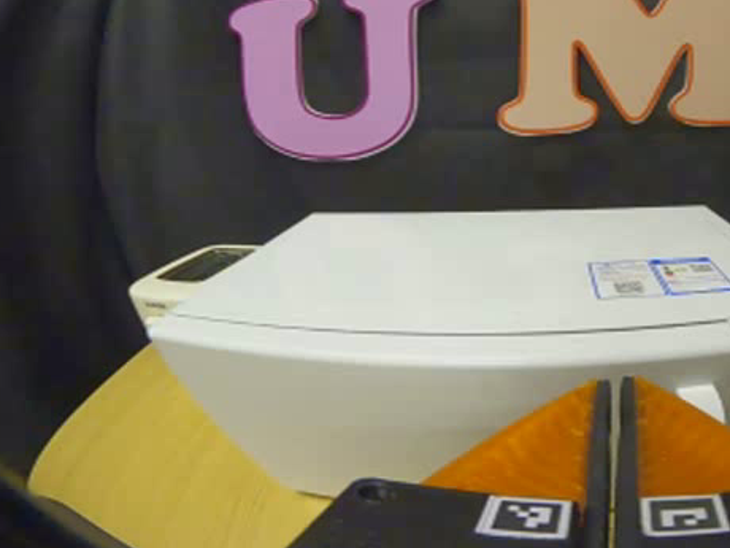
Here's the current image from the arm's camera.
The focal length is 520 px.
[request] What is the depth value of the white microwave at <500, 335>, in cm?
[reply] 23.2
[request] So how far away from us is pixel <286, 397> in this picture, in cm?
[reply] 27.1
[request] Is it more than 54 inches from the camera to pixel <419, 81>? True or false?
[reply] false
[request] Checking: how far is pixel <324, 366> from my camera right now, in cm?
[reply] 24.5
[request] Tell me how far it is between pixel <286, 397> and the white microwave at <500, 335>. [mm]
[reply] 124
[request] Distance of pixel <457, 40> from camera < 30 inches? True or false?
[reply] true
